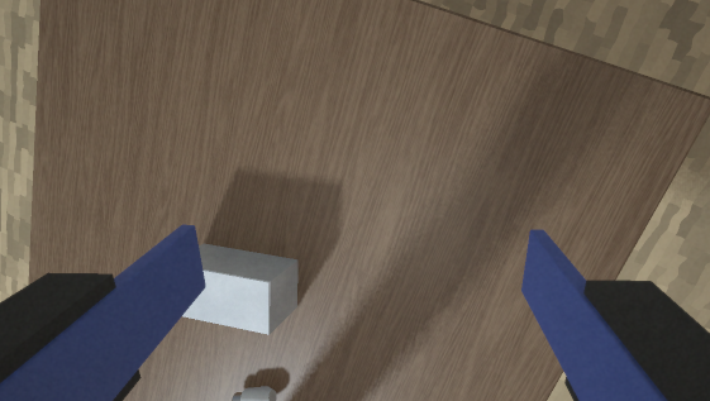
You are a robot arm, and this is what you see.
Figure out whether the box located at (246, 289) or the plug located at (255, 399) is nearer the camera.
The box.
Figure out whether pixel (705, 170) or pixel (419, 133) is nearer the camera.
Pixel (419, 133).
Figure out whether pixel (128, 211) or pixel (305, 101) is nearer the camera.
Pixel (305, 101).
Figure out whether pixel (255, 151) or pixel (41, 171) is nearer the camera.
Pixel (255, 151).
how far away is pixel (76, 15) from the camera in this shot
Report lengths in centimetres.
Approx. 39.1 centimeters.
